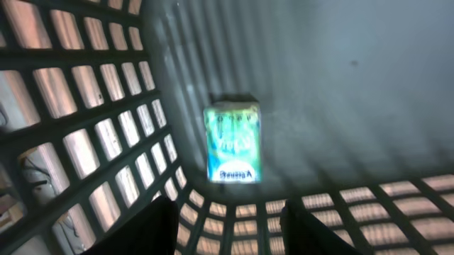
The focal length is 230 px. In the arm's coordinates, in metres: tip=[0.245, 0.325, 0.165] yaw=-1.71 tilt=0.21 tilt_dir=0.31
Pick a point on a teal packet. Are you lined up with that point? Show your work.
Teal packet: at (232, 117)
Spot straight below the gripper: (239, 132)
Error right in the picture ≈ -0.006 m
Error up in the picture ≈ 0.013 m
Picture right, in the arm's axes = (cos(yaw), sin(yaw)) = (cos(-1.71), sin(-1.71)) = (-0.139, -0.990)
Picture up, in the arm's axes = (-sin(yaw), cos(yaw)) = (0.990, -0.139)
Move = error right · picture right + error up · picture up = -0.006 · (-0.139, -0.990) + 0.013 · (0.990, -0.139) = (0.014, 0.004) m
Target = tip + move = (0.245, 0.325) + (0.014, 0.004) = (0.259, 0.329) m
Distance to move = √(0.014² + 0.004²) = 0.015 m
Lined up (within 0.02 m)? 0.015 < 0.02, so yes
